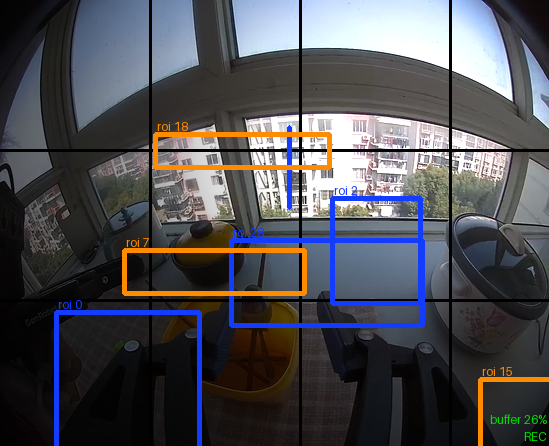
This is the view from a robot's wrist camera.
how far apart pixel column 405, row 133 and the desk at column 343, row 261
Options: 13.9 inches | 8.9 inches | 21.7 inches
13.9 inches
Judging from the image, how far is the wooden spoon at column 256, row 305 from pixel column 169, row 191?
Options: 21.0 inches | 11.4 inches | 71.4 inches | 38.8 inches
21.0 inches
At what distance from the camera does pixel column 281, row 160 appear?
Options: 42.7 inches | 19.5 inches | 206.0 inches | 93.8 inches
19.5 inches
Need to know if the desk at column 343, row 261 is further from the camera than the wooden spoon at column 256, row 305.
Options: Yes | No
Yes
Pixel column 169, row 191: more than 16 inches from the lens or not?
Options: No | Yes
Yes
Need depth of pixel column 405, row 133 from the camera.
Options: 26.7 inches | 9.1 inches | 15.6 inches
15.6 inches
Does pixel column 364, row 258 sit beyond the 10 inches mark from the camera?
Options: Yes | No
Yes
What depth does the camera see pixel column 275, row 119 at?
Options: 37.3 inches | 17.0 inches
17.0 inches
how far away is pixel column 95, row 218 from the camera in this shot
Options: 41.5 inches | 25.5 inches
25.5 inches
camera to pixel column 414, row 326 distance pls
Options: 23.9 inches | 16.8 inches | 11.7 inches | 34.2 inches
11.7 inches
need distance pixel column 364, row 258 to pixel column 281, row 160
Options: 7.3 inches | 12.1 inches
12.1 inches
